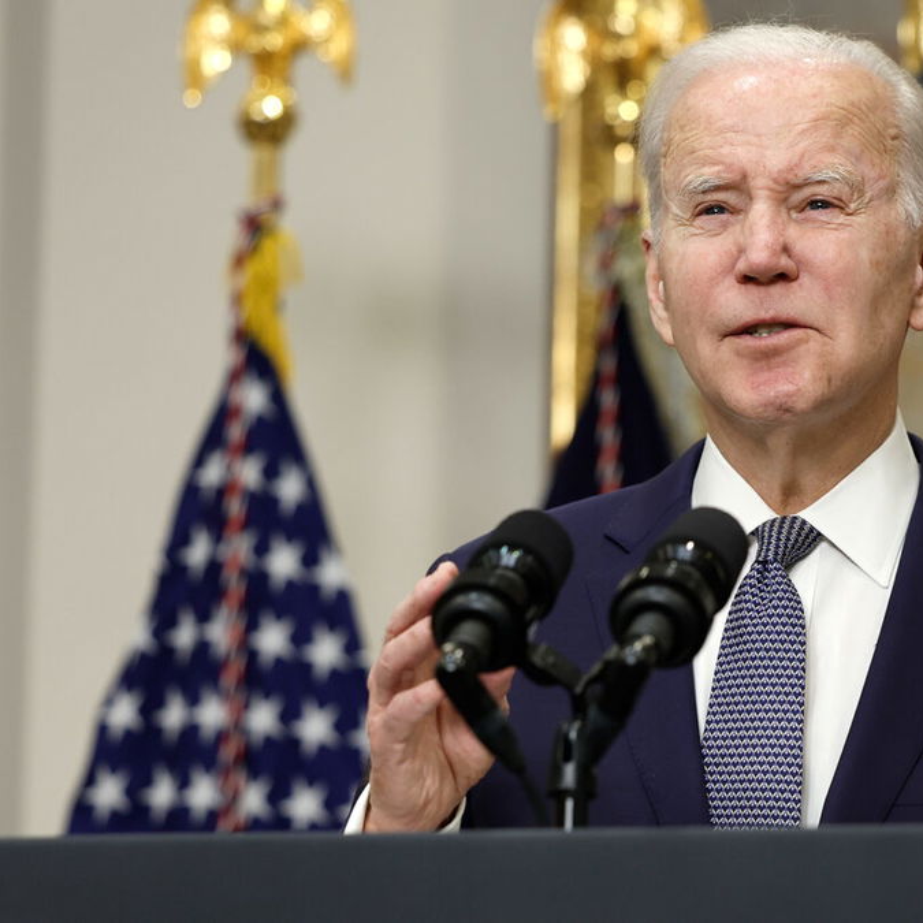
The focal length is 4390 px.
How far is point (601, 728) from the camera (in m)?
3.600
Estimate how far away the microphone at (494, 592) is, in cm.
368.6
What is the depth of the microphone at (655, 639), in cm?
365.0
